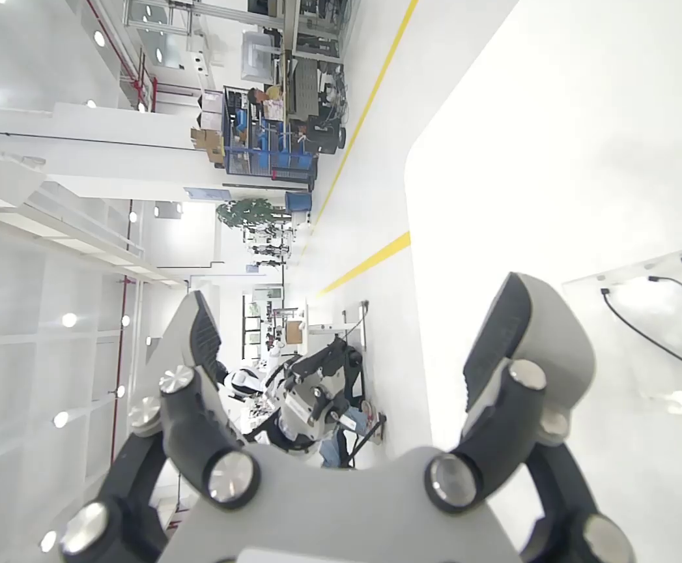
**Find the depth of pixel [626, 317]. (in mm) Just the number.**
218

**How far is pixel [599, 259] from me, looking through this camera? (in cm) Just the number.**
23.5

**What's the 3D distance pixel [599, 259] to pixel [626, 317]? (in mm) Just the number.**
49

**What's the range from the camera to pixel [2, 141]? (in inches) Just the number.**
140.7

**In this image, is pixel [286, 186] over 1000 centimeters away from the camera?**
No

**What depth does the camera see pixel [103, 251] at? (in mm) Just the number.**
4992

